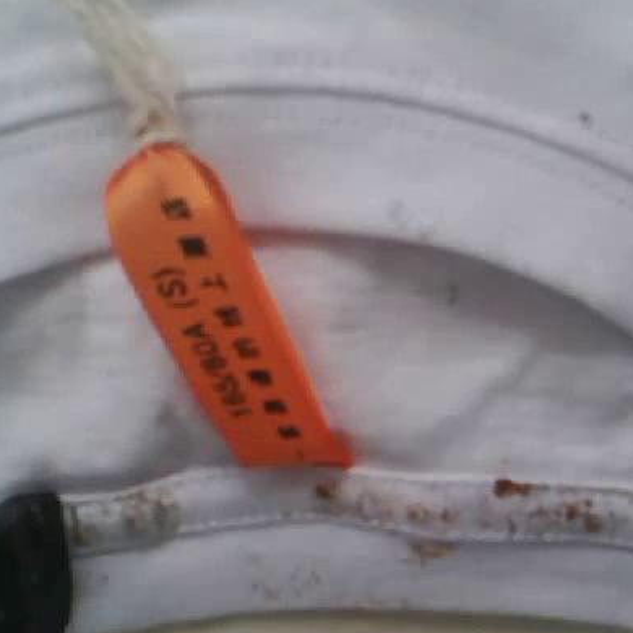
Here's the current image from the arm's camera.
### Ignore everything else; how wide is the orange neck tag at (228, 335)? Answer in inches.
roughly 0.5 in

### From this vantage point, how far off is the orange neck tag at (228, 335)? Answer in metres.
roughly 0.094 m

